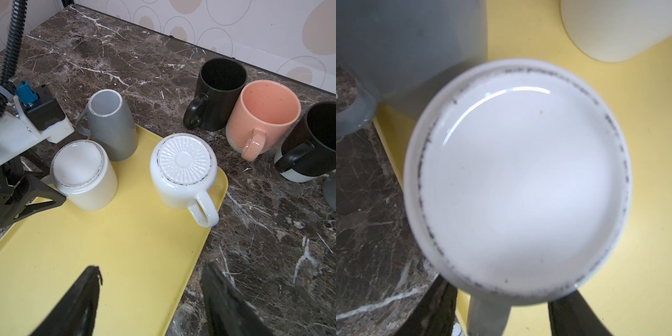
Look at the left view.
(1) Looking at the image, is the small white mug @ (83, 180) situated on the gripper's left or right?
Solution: From what I can see, left.
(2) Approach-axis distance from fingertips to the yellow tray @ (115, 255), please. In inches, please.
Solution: 5.4 in more.
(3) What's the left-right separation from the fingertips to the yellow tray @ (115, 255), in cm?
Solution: That's 5.2 cm to the left.
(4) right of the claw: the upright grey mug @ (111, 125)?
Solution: Nope
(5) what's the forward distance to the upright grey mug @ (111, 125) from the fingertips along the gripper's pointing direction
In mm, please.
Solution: Around 218 mm forward.
